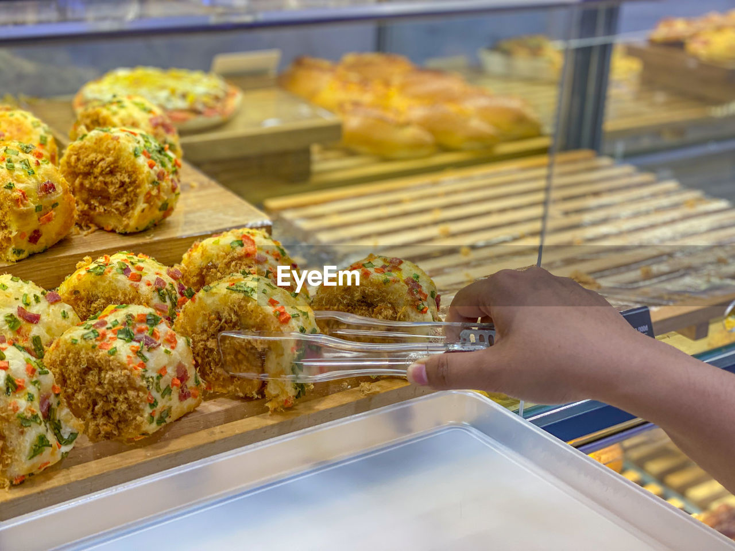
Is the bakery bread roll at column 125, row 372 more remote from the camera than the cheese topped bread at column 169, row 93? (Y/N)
N
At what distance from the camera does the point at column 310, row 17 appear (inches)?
roughly 39.0 in
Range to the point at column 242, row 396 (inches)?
roughly 24.7 in
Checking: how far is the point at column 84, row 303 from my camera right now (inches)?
roughly 25.5 in
